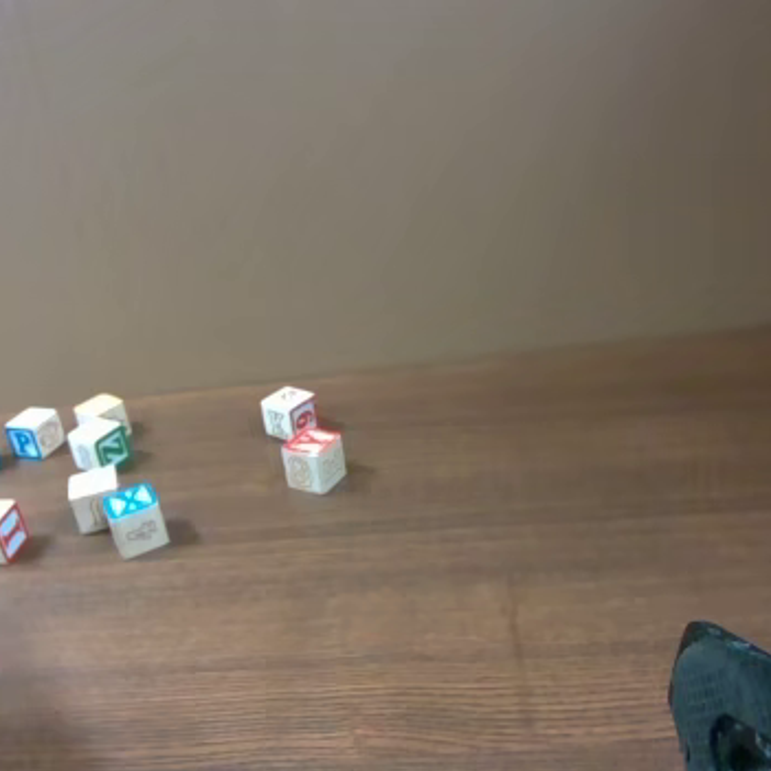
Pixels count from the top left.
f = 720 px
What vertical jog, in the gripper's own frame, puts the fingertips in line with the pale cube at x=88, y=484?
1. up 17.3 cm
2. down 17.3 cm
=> 2.
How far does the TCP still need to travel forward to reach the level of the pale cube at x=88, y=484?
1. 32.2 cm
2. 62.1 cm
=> 1.
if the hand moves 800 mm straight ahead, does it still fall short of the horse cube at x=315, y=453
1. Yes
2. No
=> 2.
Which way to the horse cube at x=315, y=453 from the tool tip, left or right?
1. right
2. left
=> 2.
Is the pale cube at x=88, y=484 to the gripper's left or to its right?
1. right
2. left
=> 2.
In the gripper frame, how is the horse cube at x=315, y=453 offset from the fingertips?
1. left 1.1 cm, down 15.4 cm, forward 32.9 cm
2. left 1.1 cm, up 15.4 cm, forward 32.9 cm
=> 1.
